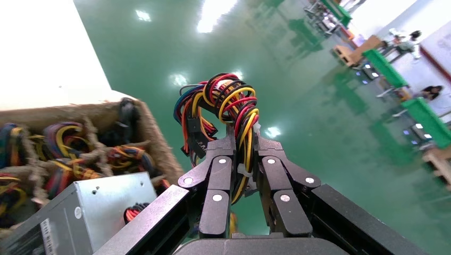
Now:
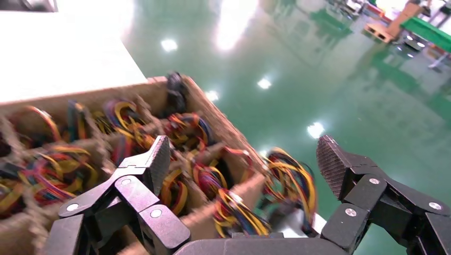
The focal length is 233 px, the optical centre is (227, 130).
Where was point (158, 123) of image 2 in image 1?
[102, 151]
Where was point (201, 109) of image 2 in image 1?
[148, 139]
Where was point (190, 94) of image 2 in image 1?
[141, 120]
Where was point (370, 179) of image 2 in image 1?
on the gripper
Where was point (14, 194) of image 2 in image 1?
out of view
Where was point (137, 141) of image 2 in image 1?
[75, 174]
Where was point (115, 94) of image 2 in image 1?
[59, 114]
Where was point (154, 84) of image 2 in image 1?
[105, 105]
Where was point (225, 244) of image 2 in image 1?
on the gripper
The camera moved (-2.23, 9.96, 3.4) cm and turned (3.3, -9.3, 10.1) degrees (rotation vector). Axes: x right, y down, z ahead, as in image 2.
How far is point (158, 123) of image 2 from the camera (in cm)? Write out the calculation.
Same point in image 1: (102, 151)
Lens distortion: small
Corrected for the turn = (102, 151) rotated by (-3.3, 9.3, -10.1) degrees = (152, 180)
Shift in y = 180 - 123 = 57 px
Pixels from centre = 180 - 130 = 50 px
Depth = (focal length × move down - pixels from centre × move ahead) / shift = (233 × 9.96 - 50 × 3.4) / 57 = (2320.68 - 170) / 57 = 2150.68 / 57 = 37.7 cm
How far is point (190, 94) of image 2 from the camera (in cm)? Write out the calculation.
Same point in image 1: (141, 120)
Lens distortion: small
Corrected for the turn = (141, 120) rotated by (-3.3, 9.3, -10.1) degrees = (182, 145)
Shift in y = 145 - 94 = 51 px
Pixels from centre = 145 - 130 = 15 px
Depth = (focal length × move down - pixels from centre × move ahead) / shift = (233 × 9.96 - 15 × 3.4) / 51 = (2320.68 - 51) / 51 = 2269.68 / 51 = 44.5 cm
